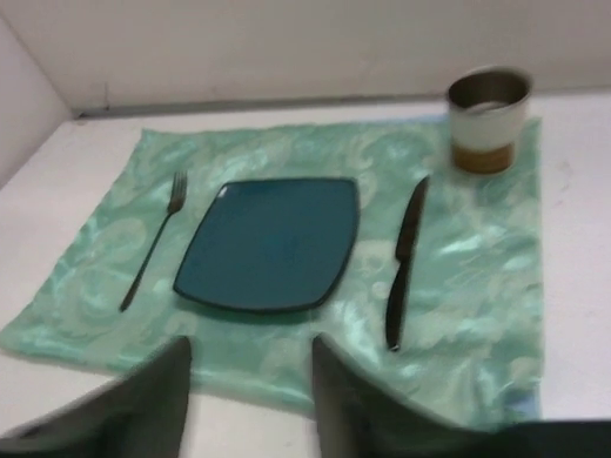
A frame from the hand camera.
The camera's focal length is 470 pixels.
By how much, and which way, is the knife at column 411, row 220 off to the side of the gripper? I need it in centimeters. 15.3 cm to the right
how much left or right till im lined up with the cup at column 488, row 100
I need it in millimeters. 229 mm to the right
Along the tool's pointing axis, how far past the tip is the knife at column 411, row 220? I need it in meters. 0.269 m
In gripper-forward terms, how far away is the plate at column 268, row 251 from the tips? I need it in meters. 0.256 m
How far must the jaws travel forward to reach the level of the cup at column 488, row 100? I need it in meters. 0.357 m
